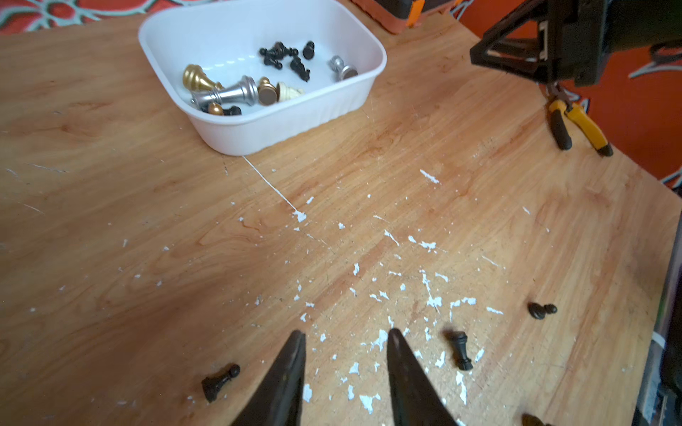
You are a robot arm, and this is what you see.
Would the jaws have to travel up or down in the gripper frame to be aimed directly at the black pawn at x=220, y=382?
down
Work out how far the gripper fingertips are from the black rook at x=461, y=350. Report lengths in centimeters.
approximately 17 cm
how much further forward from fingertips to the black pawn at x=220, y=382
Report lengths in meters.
approximately 0.04 m
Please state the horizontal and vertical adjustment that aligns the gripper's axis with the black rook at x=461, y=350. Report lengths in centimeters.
right by 10 cm, down by 12 cm
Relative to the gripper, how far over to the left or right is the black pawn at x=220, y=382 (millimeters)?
left by 90 mm
